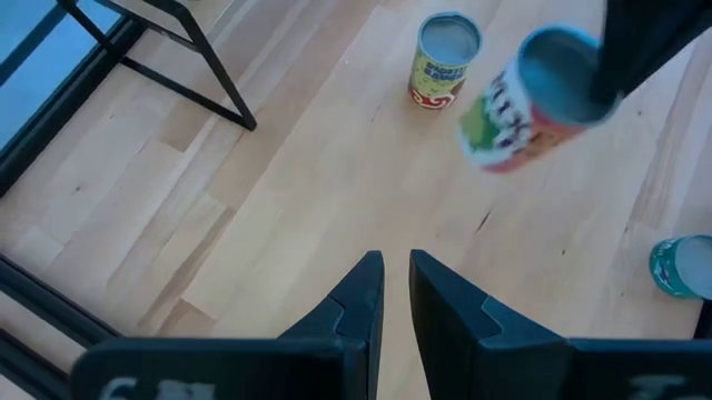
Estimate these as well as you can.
**Question:** If the yellow-green can @ (448, 33) is pushed straight away from the green can @ (681, 256), which way does the yellow-green can @ (448, 33) slide in the image, left or right?
**Answer:** Left

**Question:** If something is placed just left of the yellow-green can @ (448, 33) in the picture, is it on the side of the yellow-green can @ (448, 33) that faces the green can @ (681, 256)?
**Answer:** No

